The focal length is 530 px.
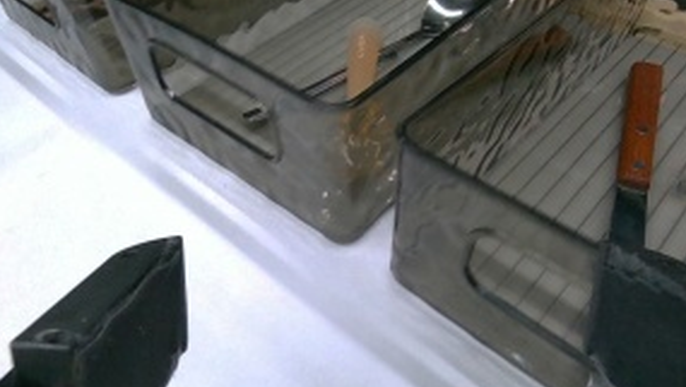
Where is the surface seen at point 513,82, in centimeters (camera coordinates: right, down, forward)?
(7.1, -4.6, 22.3)

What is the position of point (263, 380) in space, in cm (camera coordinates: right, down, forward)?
(-2.9, 6.9, 18.9)

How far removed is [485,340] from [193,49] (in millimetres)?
160

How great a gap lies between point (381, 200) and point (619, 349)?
0.148 metres

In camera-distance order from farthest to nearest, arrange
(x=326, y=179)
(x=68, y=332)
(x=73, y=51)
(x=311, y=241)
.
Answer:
(x=73, y=51) > (x=311, y=241) > (x=326, y=179) > (x=68, y=332)

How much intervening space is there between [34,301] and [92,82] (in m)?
0.156

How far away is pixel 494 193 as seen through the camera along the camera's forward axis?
0.478 ft

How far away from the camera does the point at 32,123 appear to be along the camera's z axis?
29.8cm

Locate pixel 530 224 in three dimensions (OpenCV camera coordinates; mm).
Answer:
(50, 8, 141)

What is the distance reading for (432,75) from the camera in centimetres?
20.4

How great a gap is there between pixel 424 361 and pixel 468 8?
0.229m

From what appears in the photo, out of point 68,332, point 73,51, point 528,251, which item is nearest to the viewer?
point 68,332

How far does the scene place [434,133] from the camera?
187mm

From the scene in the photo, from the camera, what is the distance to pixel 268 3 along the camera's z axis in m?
0.345

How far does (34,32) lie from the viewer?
35.2cm

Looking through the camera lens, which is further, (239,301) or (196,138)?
(196,138)

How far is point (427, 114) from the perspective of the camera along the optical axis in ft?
0.576

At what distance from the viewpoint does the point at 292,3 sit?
359 millimetres

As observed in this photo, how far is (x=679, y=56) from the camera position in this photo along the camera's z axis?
1.028ft

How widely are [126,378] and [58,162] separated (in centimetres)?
24.1

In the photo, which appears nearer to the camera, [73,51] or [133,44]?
[133,44]

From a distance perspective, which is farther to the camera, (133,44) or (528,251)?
(133,44)

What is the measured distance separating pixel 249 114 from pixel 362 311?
0.136 meters
